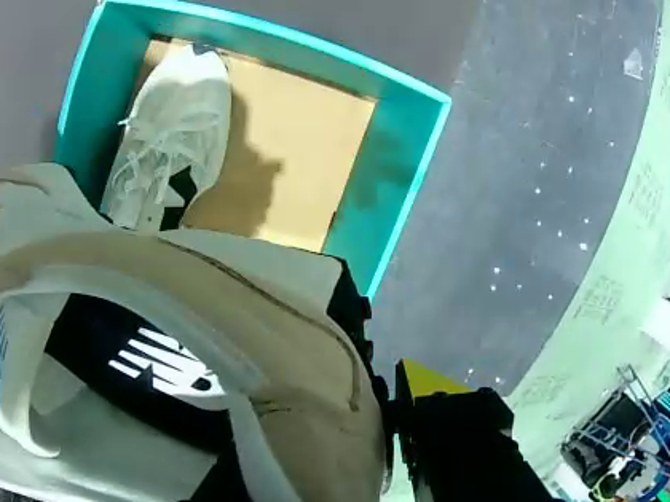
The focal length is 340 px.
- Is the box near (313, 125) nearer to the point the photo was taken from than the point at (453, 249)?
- Yes
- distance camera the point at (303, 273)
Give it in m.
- Approx. 0.131 m
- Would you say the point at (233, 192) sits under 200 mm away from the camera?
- No
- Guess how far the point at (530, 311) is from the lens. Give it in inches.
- Approx. 72.0 in
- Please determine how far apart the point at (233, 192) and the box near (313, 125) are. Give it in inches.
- Approx. 4.6 in
